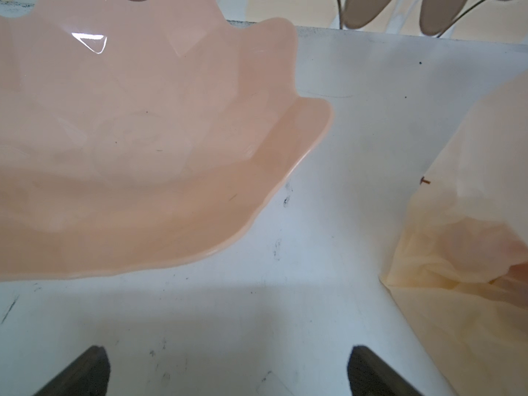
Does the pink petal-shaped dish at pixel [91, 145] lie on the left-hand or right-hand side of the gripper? Left
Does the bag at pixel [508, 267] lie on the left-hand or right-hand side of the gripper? Right
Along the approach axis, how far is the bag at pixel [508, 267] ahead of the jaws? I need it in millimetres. 48 millimetres
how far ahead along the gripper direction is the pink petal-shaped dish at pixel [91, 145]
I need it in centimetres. 13.0 centimetres
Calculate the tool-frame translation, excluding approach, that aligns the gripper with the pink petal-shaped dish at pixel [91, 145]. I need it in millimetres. 106 millimetres to the left, 50 millimetres up
